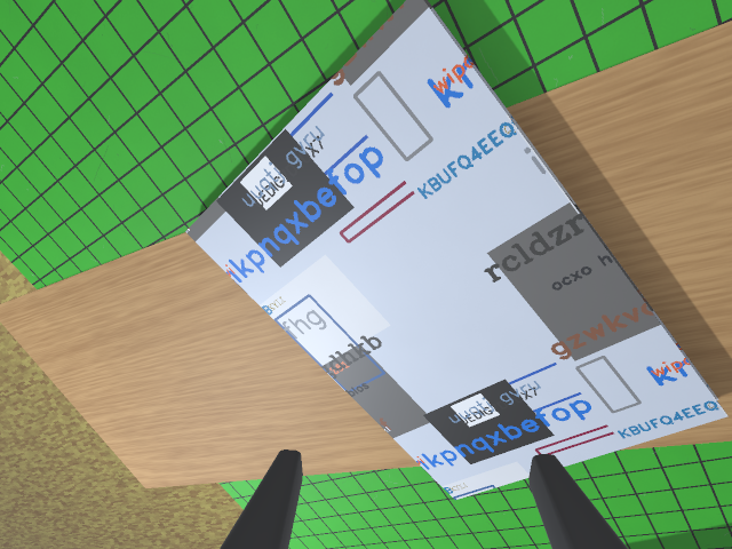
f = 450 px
Could you estimate how far the book at (448, 271) is from the camera (cm)?
22.0 centimetres.

From this vantage point, how far off is the spot at pixel (661, 160) (cm)?
18.5 centimetres.

Estimate the camera's range to the spot at pixel (645, 261). (Unit: cm)
20.7 centimetres.

How far away does the spot at pixel (305, 267) sit from the point where this was shot (cm)?
24.0 centimetres.

Give me the depth of the spot at pixel (420, 237). (Unit: cm)
21.5 centimetres.

need distance the book at (448, 271) to the spot at pixel (420, 237)
(Unit: cm)
2.2 centimetres.

